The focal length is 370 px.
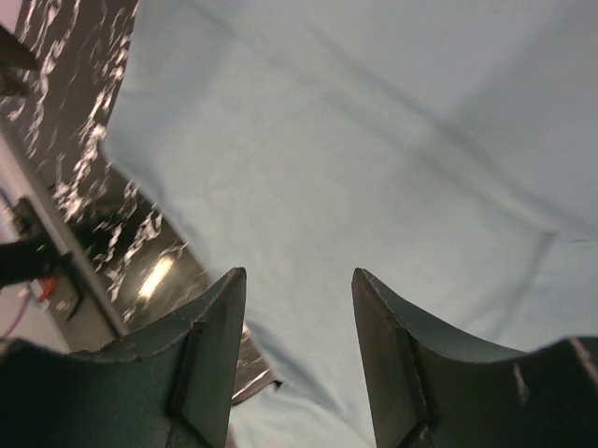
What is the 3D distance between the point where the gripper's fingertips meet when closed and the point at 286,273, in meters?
0.18

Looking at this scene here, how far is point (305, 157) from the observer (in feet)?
1.00

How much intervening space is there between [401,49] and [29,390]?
10.84 inches

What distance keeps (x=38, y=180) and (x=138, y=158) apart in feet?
0.79

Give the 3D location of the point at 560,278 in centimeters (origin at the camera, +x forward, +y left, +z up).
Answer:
(22.0, -15.7, -3.1)

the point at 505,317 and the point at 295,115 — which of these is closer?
the point at 505,317

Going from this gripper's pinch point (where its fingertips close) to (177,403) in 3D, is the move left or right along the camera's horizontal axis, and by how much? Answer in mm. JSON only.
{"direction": "left", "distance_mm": 22}

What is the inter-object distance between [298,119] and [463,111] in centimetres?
12.7

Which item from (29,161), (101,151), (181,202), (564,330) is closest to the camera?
(564,330)

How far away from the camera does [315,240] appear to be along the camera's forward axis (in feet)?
1.01

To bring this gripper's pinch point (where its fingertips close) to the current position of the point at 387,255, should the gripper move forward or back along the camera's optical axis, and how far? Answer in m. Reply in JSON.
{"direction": "forward", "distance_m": 0.129}

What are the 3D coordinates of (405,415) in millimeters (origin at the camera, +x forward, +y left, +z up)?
(76, -21, -40)

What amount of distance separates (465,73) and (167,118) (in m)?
0.29

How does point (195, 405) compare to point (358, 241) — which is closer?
point (195, 405)

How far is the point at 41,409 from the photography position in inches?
1.52

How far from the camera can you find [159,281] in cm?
42.3

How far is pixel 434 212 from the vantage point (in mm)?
257

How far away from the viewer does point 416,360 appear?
6.8 centimetres

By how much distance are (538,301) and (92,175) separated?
0.50 meters

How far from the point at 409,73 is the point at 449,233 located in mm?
115

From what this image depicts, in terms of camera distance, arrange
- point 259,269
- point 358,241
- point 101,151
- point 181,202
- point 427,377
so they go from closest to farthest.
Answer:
point 427,377
point 358,241
point 259,269
point 181,202
point 101,151

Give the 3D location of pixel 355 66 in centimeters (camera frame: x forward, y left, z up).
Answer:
(27.1, -3.9, 12.0)

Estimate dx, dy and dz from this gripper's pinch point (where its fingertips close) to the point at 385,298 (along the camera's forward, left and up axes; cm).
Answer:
(-4.2, -2.6, -0.1)

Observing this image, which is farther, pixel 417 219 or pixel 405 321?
pixel 417 219

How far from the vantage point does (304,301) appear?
1.056ft

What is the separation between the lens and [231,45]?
32.7 cm

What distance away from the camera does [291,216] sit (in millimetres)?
318
